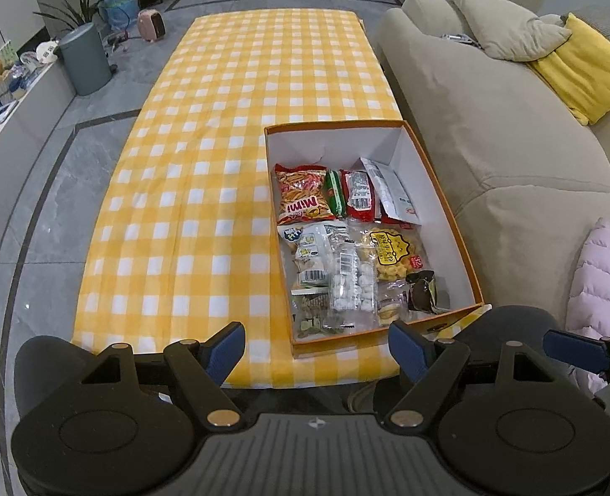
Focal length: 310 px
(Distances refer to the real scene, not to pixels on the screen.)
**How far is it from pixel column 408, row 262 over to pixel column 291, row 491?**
38.3 centimetres

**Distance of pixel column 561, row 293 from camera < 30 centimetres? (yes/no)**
no

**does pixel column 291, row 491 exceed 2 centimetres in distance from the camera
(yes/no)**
yes

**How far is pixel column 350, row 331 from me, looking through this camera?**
35.7 centimetres

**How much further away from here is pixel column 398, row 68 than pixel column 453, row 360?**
85.3 centimetres

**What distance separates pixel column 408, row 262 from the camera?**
39.6 centimetres

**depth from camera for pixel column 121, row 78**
136.7 centimetres

